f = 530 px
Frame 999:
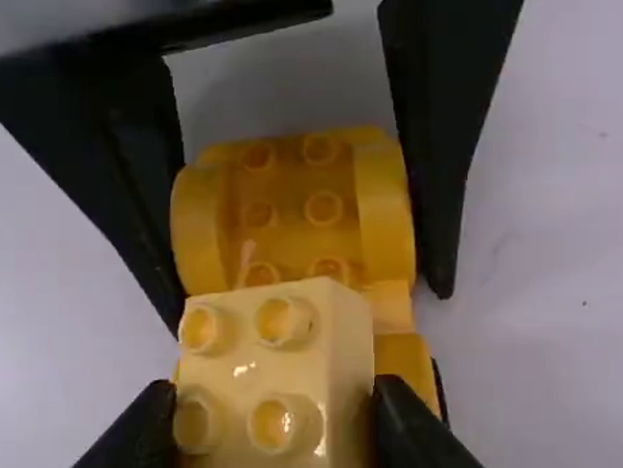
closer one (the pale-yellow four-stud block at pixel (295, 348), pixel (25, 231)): the pale-yellow four-stud block at pixel (295, 348)
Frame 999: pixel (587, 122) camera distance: 15 cm
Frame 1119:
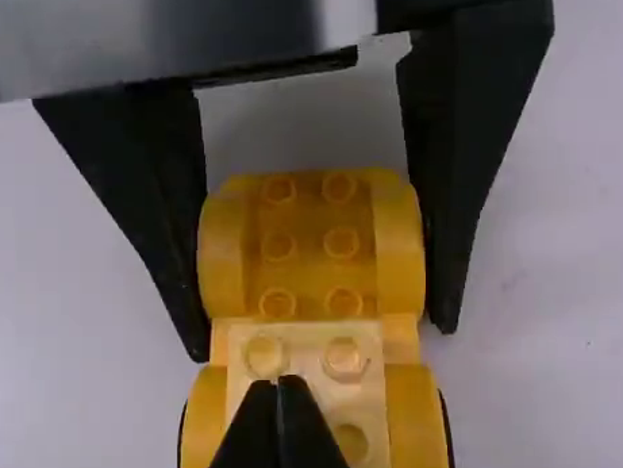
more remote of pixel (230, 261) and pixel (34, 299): pixel (34, 299)
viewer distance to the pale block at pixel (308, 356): 11 cm
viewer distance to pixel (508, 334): 15 cm
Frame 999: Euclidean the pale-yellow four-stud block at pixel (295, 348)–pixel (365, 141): 6 cm
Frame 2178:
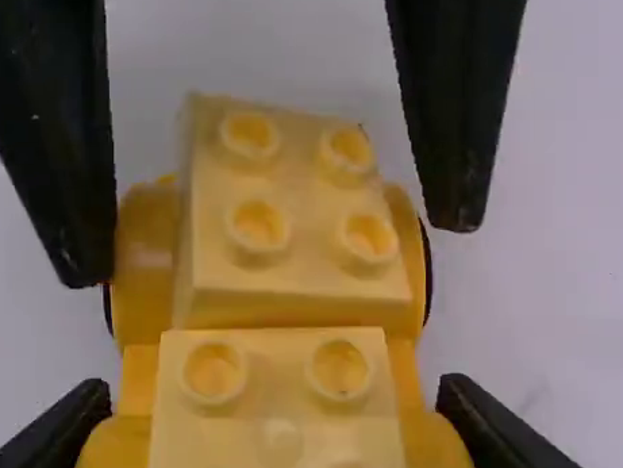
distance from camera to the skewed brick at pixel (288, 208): 8 cm
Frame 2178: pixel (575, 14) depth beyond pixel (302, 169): 12 cm
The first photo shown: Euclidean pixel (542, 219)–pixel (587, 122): 3 cm
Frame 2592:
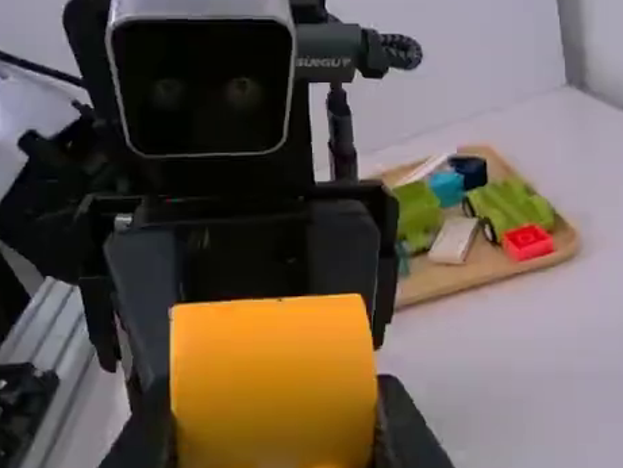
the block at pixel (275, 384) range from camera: 8 cm
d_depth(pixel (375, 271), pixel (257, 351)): 6 cm
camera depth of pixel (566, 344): 41 cm
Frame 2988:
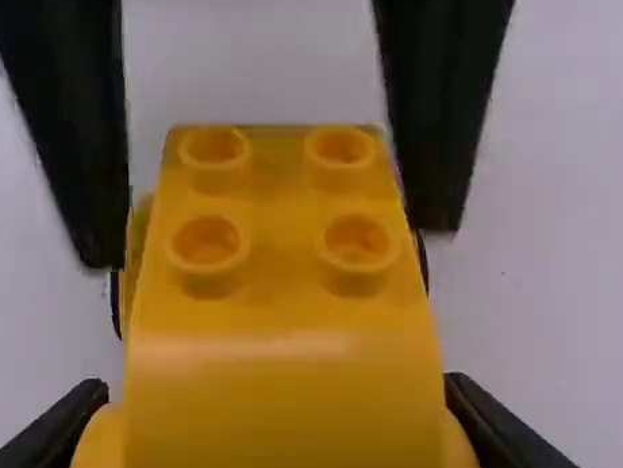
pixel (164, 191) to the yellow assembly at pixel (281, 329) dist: 3 cm
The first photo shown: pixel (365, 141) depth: 13 cm
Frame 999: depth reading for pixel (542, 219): 14 cm
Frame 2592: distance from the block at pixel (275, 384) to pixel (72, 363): 53 cm
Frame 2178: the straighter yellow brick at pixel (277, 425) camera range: 7 cm
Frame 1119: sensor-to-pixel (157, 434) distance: 14 cm
